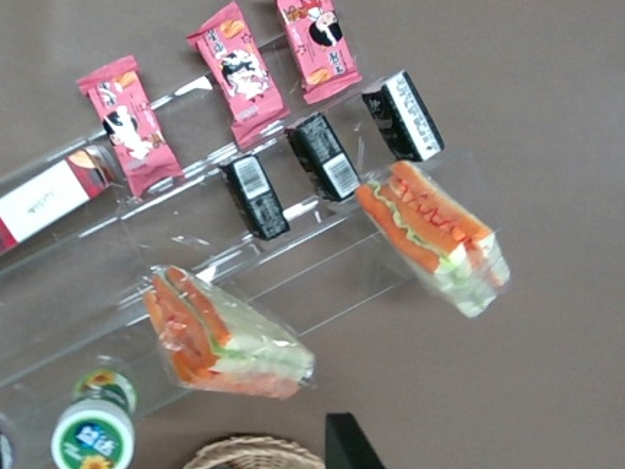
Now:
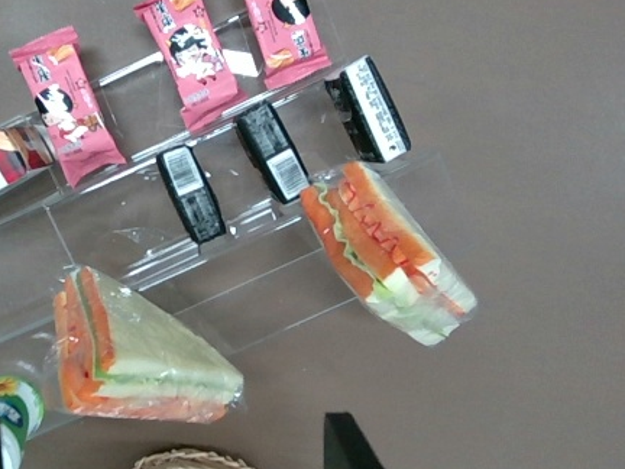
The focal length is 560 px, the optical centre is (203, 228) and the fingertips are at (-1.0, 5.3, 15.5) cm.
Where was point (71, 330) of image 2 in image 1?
[170, 320]
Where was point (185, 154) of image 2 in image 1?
[253, 162]
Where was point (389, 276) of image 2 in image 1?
[453, 251]
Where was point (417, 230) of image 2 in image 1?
[470, 213]
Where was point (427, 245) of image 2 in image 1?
[481, 224]
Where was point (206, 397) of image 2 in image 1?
[286, 374]
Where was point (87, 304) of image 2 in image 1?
[184, 295]
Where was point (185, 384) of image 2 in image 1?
[273, 361]
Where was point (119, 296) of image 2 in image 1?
[207, 287]
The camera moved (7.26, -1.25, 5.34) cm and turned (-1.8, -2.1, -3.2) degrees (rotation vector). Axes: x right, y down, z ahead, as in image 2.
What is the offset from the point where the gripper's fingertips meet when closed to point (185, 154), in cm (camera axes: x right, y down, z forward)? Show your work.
In image 1: (253, 162)
Lens distortion: small
With the camera's turn undone = (253, 162) rotated by (1.8, 2.1, 3.2) degrees = (278, 147)
Disparity in x = 278 - 185 = 93 px
Pixels from centre = 278 - 203 = 75 px
Depth = (focal length * move right - pixels from centre * move ahead) / disparity = (560 * 7.26 - 75 * 5.34) / 93 = (4065.6 - 400.5) / 93 = 3665.1 / 93 = 39.4 cm
Right of the camera = (x - centre x) * depth / focal length = (185 - 203) * 39.4 / 560 = -1.3 cm
Down from the camera = (y - centre y) * depth / focal length = (154 - 228) * 39.4 / 560 = -5.2 cm
From the fingertips = (right, down, depth) - fingertips = (-1.3, -5.2, 39.4) - (-1.0, 5.3, 15.5) = (-0.3, -10.5, 23.9) cm
Is that point where the fingertips would close? no
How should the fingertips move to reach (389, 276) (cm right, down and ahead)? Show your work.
In image 1: (453, 251)
Lens distortion: small
With the camera's turn undone = (453, 251) rotated by (1.8, 2.1, 3.2) degrees = (476, 248)
Disparity in x = 476 - 389 = 87 px
Pixels from centre = 476 - 203 = 273 px
Depth = (focal length * move right - pixels from centre * move ahead) / disparity = (560 * 7.26 - 273 * 5.34) / 87 = (4065.6 - 1457.82) / 87 = 2607.78 / 87 = 30.0 cm
Right of the camera = (x - centre x) * depth / focal length = (389 - 203) * 30.0 / 560 = 10.0 cm
Down from the camera = (y - centre y) * depth / focal length = (276 - 228) * 30.0 / 560 = 2.6 cm
From the fingertips = (right, down, depth) - fingertips = (10.0, 2.6, 30.0) - (-1.0, 5.3, 15.5) = (11.0, -2.7, 14.5) cm
Is that point where the fingertips would close? no
